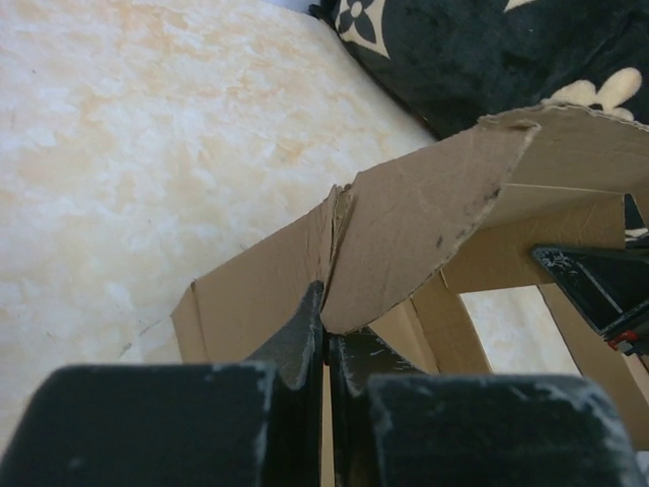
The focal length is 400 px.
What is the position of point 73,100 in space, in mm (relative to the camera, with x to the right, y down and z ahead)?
(-221, -124, 338)

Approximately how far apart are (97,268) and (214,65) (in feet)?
0.88

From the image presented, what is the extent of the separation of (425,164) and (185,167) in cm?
31.2

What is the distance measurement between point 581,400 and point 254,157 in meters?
0.41

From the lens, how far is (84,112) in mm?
339

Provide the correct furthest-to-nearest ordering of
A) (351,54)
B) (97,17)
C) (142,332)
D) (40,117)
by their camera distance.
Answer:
(351,54) > (97,17) > (40,117) > (142,332)

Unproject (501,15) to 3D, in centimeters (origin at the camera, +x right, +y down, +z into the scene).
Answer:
(19.9, -26.4, 45.3)

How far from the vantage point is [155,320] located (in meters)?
0.30

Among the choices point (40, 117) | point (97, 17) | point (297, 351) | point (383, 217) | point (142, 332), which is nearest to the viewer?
point (297, 351)

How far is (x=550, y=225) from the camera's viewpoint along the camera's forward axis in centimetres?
31.4

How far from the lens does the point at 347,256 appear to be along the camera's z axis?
0.387 feet

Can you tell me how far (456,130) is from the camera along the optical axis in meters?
0.57

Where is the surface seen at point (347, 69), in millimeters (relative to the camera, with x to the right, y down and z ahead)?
(26, -256, 580)

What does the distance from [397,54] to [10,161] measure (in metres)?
0.45

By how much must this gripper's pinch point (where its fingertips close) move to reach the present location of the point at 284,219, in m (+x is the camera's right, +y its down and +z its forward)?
(-0.047, -0.044, 0.256)

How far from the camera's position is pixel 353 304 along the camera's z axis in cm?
11.1

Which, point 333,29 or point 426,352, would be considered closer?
point 426,352

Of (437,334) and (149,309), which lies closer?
(149,309)

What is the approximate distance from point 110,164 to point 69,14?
166mm

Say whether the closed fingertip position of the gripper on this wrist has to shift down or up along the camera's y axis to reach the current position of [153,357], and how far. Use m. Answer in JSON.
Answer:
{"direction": "down", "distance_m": 0.064}

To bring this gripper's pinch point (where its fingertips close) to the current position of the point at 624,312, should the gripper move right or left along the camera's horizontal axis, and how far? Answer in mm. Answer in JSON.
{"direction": "right", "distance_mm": 207}

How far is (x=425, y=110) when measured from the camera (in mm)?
574

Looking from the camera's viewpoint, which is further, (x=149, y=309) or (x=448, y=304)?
(x=448, y=304)

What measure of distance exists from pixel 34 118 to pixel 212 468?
38.5cm

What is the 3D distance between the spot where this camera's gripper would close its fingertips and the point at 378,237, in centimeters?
4.6

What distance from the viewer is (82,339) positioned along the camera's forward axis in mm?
271

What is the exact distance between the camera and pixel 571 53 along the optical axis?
46.2 cm
